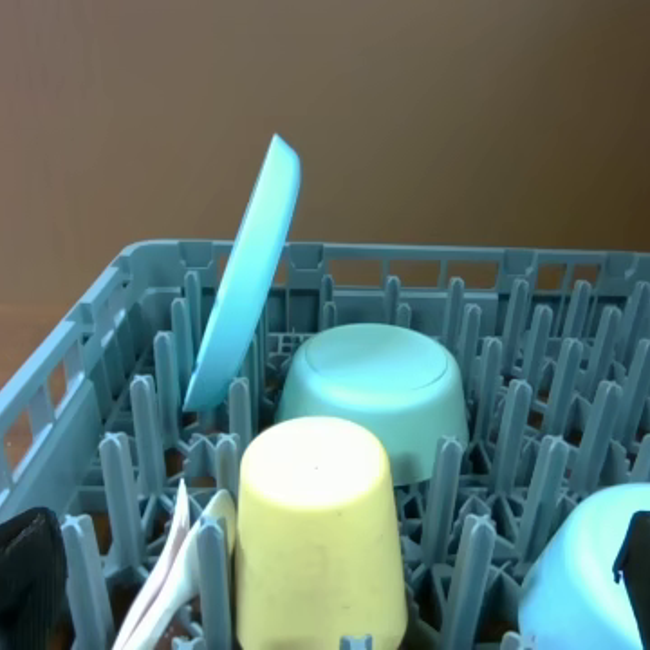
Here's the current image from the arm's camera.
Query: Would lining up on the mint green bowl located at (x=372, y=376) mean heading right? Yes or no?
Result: Yes
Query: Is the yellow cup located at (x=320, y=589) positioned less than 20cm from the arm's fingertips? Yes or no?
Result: Yes
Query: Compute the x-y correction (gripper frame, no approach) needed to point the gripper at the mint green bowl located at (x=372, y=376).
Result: 1.4cm to the right, 8.9cm down
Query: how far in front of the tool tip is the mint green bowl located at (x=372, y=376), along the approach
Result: 20.9cm
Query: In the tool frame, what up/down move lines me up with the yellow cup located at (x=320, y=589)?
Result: 10.3cm down
